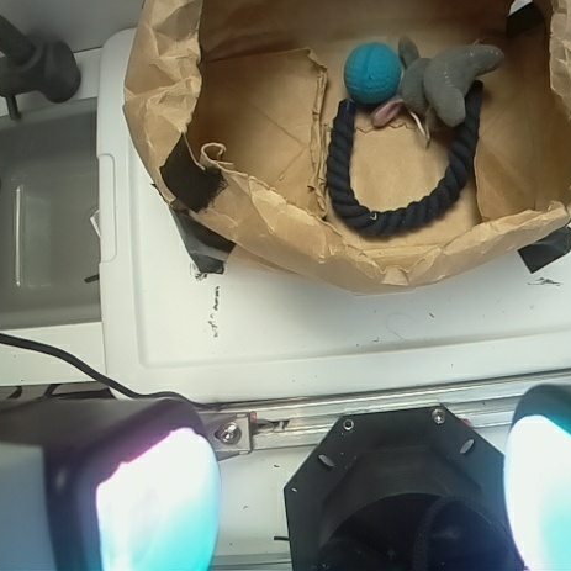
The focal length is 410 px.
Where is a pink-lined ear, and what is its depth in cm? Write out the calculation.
Pixel: (389, 109)
Endpoints: (373, 125), (401, 97)
Size in the image = sqrt((401 - 373)**2 + (125 - 97)**2) = 40 px
True size ~ 2.7 cm
Depth = focal length * true size / size in the image = 410 * 2.7 / 40 = 27.7 cm
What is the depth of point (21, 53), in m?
0.284
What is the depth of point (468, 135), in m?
0.269
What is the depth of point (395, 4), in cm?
29.2
